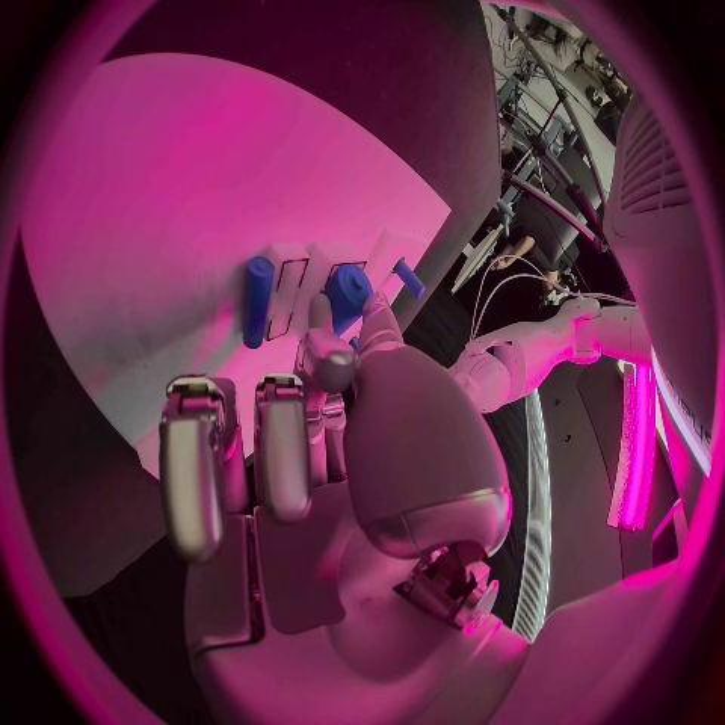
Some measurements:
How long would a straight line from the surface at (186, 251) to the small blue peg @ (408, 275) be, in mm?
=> 203 mm
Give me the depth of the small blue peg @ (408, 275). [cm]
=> 21.4 cm
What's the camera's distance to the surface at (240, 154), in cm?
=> 5.4 cm
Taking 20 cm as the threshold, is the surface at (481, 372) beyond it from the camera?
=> yes
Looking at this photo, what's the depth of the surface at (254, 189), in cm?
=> 6.8 cm
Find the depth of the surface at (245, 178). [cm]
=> 6.2 cm
